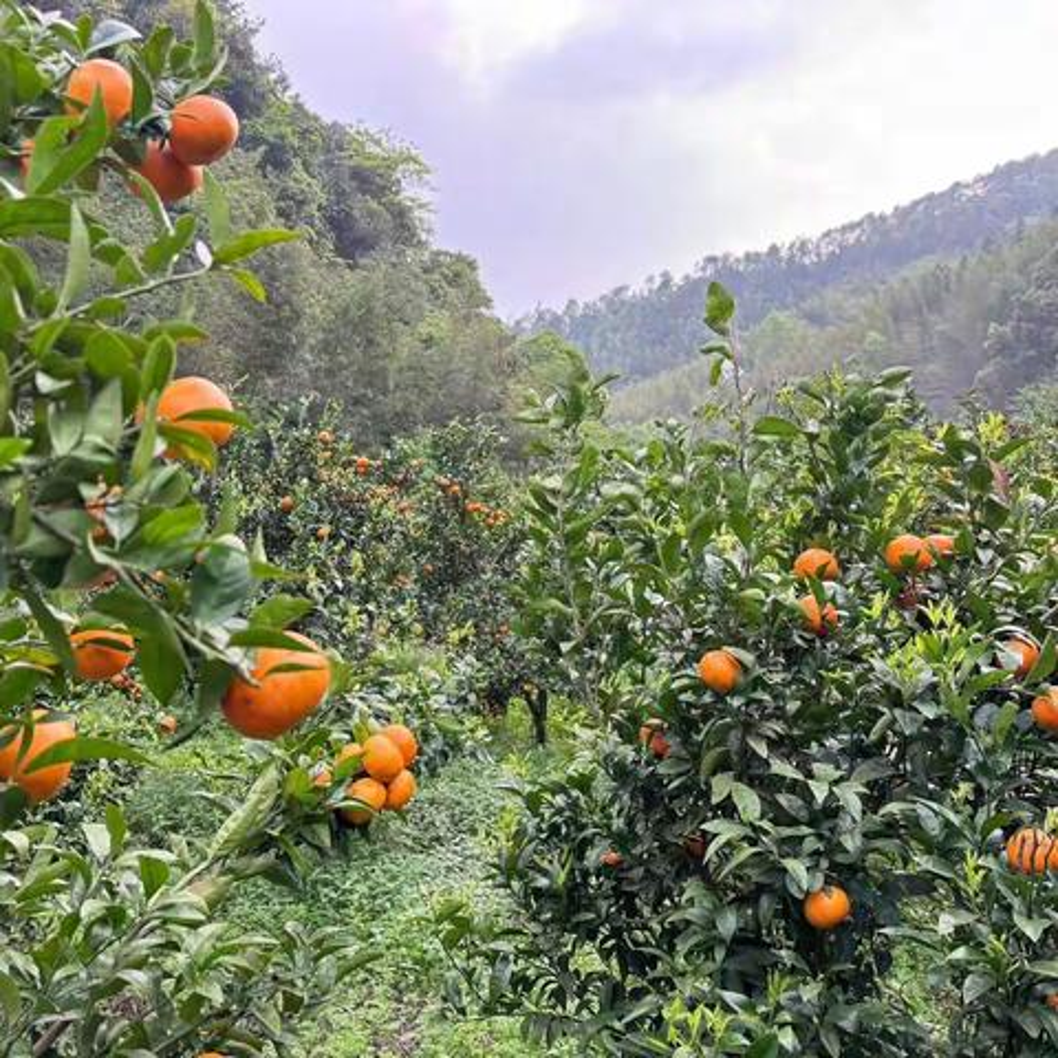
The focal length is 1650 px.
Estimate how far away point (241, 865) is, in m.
1.473
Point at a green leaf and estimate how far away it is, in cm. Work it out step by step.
Location: (87, 752)
Opposite edges: (27, 765), (146, 754)
Apparent size = √((146 - 27)² + (765 - 754)²) = 120 px
Physical size ≈ 8.2 cm
Depth = focal length × physical size / apparent size = 1650 × 8.2 / 120 = 112.7 cm
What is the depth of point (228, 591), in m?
0.962
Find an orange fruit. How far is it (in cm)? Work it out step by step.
Location: (278, 691)
Opposite edges: (232, 726), (325, 655)
Apparent size = √((325 - 232)² + (726 - 655)²) = 117 px
Physical size ≈ 7.6 cm
Depth = focal length × physical size / apparent size = 1650 × 7.6 / 117 = 107.2 cm
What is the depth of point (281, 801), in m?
1.501
